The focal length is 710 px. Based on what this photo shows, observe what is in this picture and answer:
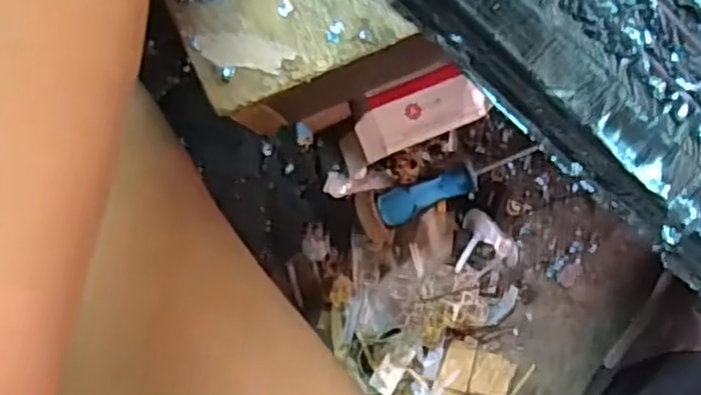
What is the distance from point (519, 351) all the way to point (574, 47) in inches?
15.78

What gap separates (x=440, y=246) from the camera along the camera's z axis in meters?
0.645

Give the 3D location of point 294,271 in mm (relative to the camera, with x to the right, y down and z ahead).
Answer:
(-50, 68, 667)

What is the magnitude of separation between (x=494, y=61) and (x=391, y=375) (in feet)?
1.266

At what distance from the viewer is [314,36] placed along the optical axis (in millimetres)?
343

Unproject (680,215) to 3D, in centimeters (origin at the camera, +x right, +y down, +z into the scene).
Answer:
(16.4, 0.9, 33.9)

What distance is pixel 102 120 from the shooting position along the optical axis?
0.224 meters

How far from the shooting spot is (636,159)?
0.332 m

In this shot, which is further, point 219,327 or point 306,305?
point 306,305

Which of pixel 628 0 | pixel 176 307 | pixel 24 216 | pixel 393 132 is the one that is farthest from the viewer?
pixel 393 132

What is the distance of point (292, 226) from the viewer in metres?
0.661

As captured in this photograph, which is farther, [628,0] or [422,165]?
[422,165]

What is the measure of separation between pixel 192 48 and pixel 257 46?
0.030 m

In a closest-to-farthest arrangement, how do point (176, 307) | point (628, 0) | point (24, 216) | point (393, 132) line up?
1. point (24, 216)
2. point (628, 0)
3. point (176, 307)
4. point (393, 132)

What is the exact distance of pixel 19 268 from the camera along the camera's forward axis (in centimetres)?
19.5

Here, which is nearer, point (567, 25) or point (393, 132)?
point (567, 25)

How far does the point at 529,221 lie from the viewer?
0.654 m

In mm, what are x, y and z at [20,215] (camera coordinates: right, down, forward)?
(-85, 5, 195)

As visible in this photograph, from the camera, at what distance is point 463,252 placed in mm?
638

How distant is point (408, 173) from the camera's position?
0.661 meters

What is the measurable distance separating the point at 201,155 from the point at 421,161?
0.202 m

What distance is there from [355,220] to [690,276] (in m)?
0.341

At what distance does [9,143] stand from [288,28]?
174 mm
